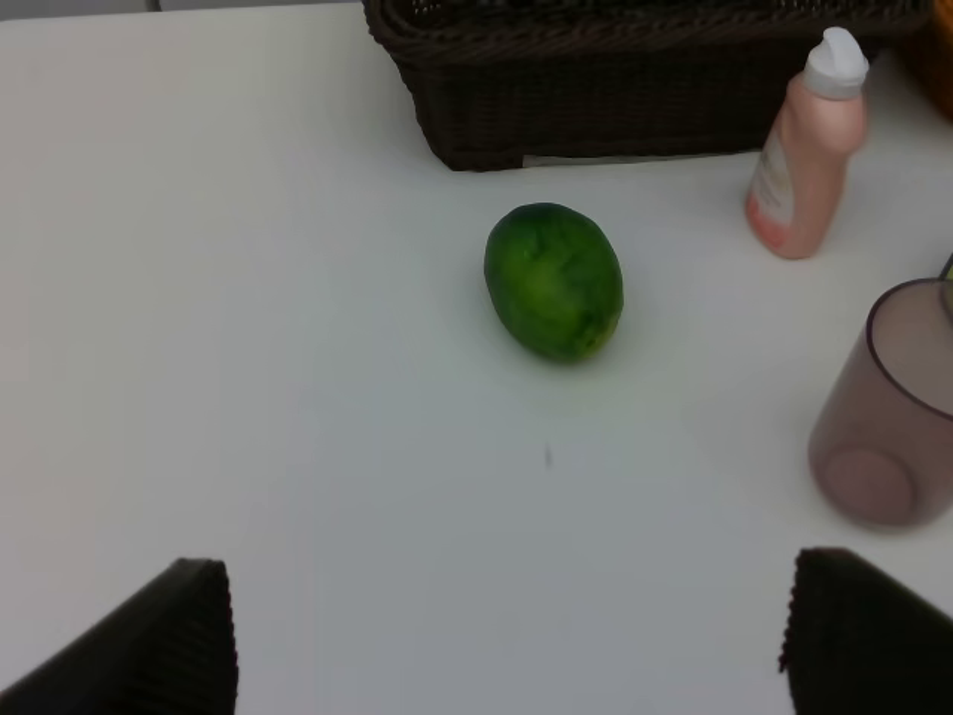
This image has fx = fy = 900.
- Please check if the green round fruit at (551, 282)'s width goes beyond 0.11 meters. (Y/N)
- N
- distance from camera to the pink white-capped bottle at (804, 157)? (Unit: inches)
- around 17 inches
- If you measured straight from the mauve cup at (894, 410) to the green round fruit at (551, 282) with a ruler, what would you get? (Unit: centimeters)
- around 16 centimeters
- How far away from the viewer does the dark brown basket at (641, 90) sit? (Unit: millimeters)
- around 487 millimeters
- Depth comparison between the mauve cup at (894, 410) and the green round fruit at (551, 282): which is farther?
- the green round fruit
